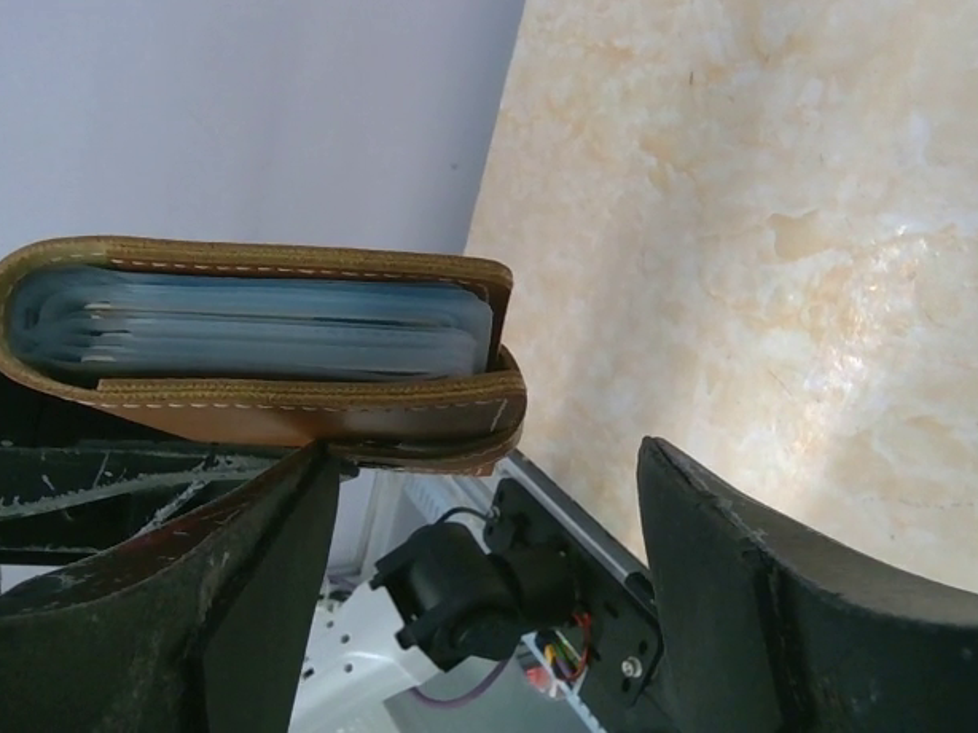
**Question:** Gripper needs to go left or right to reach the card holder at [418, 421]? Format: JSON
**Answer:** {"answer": "left"}

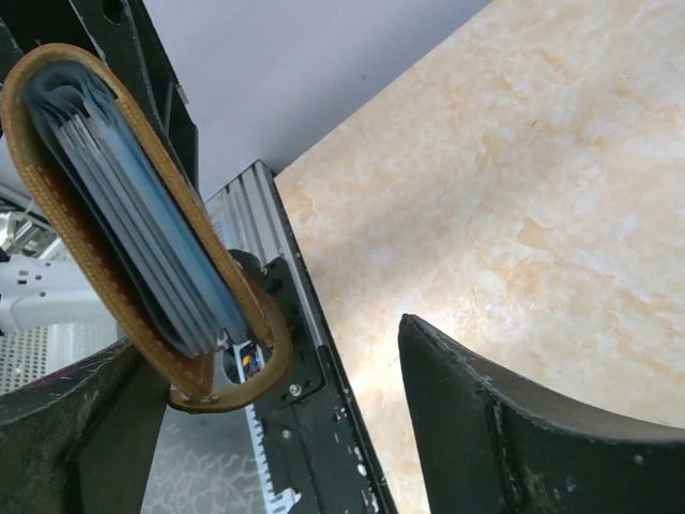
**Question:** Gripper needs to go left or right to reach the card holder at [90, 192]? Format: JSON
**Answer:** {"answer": "left"}

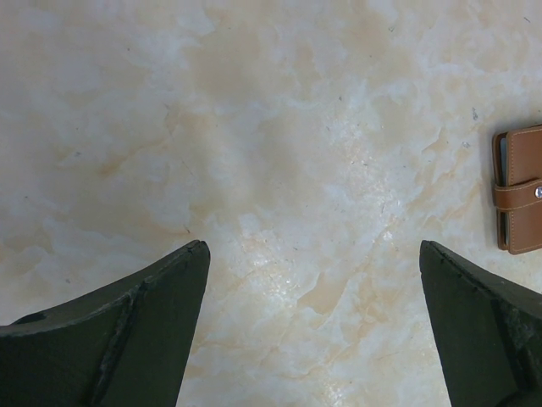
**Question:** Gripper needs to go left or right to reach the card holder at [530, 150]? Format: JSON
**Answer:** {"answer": "right"}

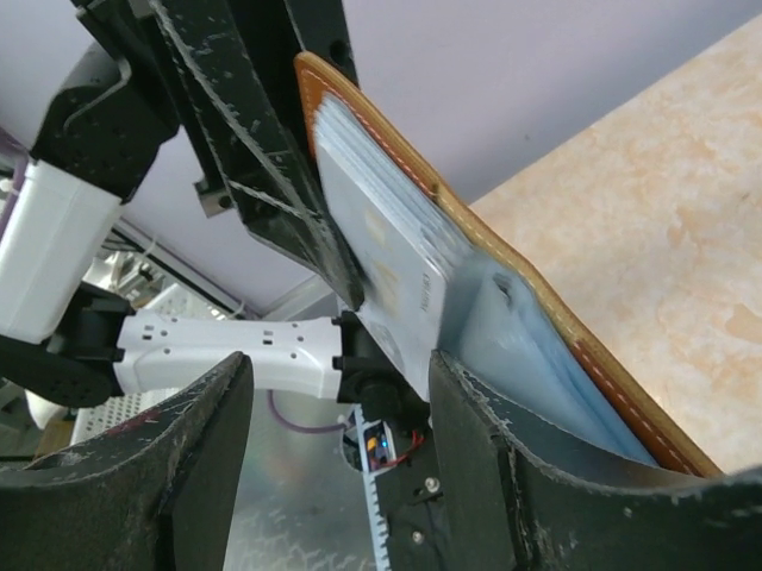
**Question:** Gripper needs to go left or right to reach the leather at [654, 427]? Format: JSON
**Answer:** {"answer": "right"}

